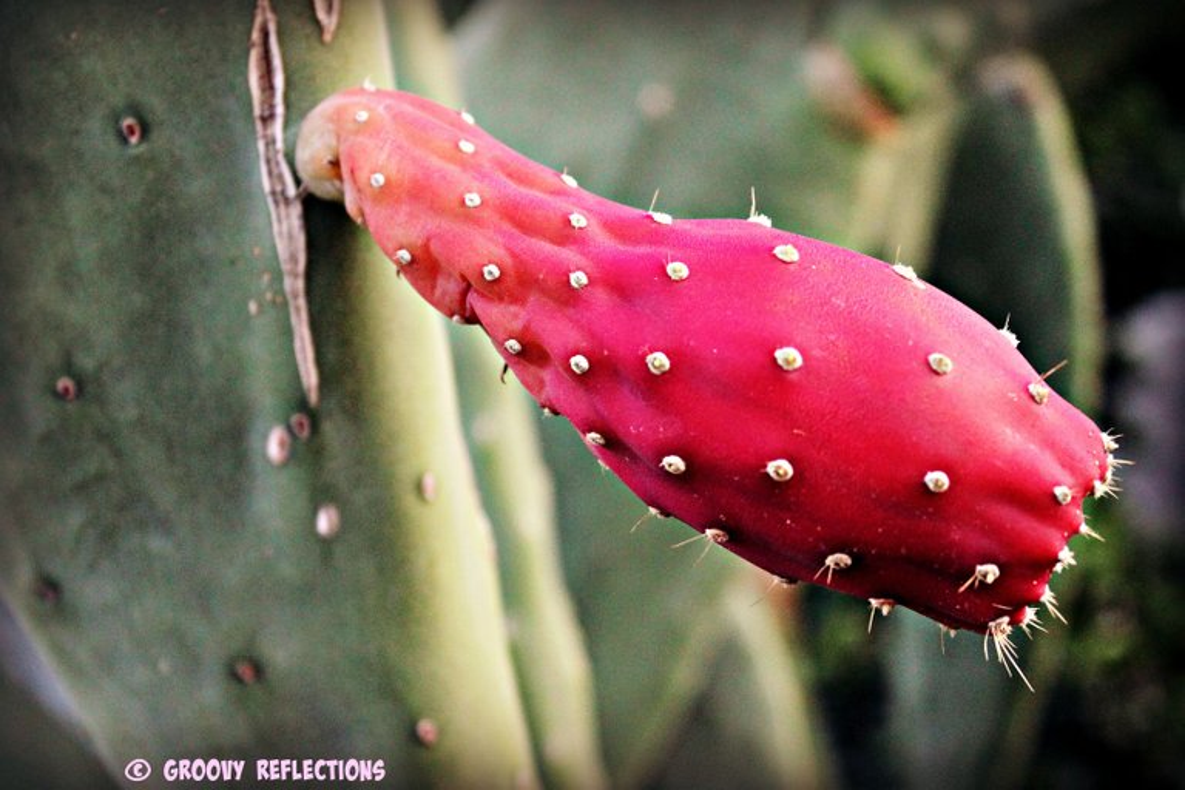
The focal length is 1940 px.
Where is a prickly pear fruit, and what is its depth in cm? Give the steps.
Pixel: (736, 372)
Edges: (304, 131), (1070, 551)
Size in pixels = √((1070 - 304)² + (551 - 131)²) = 874 px
Real size ≈ 8.0 cm
Depth = focal length × real size / size in pixels = 1940 × 8.0 / 874 = 17.8 cm
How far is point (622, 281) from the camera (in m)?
0.183
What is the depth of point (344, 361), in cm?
23.2
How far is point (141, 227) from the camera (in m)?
0.234
